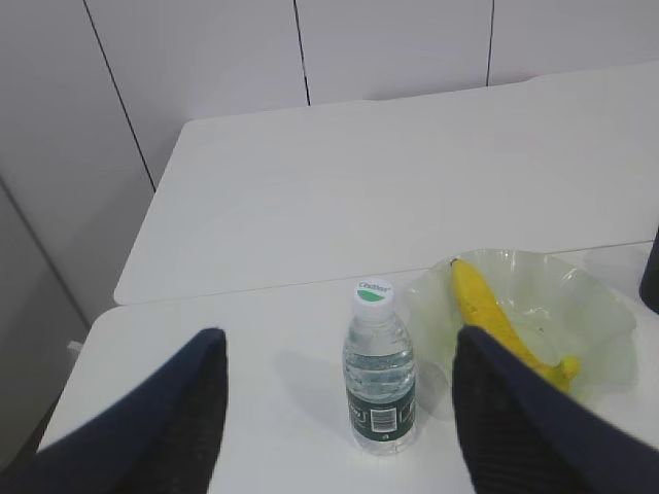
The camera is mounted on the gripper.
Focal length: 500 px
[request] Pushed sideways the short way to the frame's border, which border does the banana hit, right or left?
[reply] Right
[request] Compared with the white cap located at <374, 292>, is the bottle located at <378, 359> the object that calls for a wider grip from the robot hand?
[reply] Yes
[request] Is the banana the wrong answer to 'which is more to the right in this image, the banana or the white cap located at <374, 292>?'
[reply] No
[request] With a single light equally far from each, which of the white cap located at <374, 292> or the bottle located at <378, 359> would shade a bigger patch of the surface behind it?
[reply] The bottle
